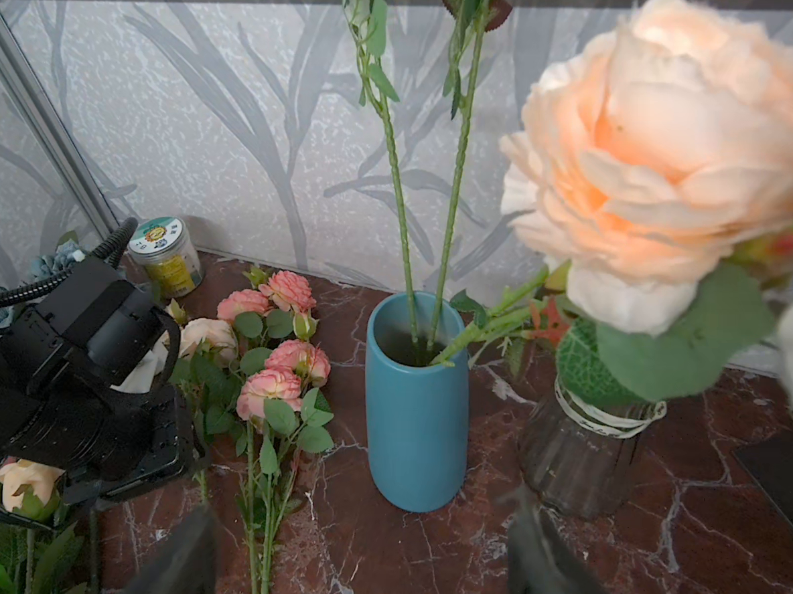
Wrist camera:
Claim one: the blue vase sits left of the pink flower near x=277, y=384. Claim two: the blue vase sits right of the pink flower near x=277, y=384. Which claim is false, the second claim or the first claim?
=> the first claim
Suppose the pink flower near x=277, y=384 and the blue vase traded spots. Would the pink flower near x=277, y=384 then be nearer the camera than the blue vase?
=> yes
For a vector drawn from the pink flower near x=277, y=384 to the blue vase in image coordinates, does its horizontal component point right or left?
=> right
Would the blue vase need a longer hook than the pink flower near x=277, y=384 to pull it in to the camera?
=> no
